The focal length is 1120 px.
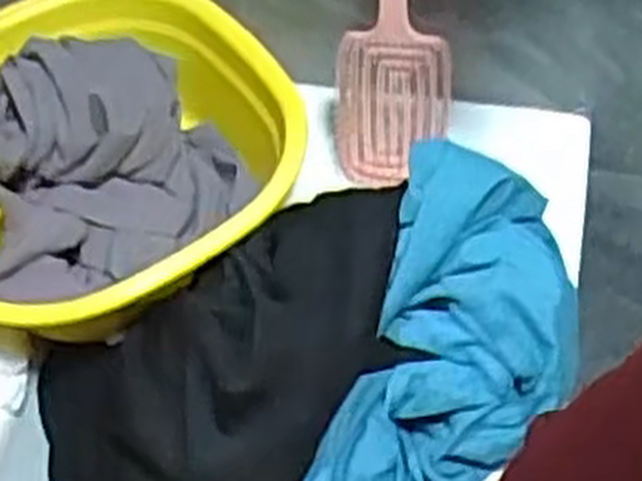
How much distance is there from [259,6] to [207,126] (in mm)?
92

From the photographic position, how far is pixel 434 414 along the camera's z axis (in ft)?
2.13

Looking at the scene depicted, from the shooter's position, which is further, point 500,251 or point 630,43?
point 630,43

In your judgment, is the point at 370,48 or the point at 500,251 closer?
the point at 500,251

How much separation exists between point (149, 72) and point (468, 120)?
0.23 meters

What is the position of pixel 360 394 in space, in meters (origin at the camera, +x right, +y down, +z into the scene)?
(0.023, 0.090, 0.657)

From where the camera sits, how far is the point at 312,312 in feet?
2.04

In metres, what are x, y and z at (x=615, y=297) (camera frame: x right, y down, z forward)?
(0.262, 0.050, 0.979)

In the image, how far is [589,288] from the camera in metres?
0.97

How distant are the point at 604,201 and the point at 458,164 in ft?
0.85

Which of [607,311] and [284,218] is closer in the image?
[284,218]

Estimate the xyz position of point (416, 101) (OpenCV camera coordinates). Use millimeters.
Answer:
(73, -104, 856)

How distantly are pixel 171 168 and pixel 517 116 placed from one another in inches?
10.28

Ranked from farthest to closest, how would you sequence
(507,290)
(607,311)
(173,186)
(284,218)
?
(607,311), (173,186), (284,218), (507,290)

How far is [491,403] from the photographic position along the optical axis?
639 millimetres

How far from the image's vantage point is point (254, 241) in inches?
26.66

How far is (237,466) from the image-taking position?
630 millimetres

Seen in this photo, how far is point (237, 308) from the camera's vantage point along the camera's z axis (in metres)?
0.66

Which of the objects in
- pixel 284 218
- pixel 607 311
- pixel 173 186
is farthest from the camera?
pixel 607 311

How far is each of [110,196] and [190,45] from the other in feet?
0.43

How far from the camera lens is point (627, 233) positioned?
2.961ft

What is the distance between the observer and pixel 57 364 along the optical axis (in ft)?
2.47

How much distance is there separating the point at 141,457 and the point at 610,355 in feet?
1.74
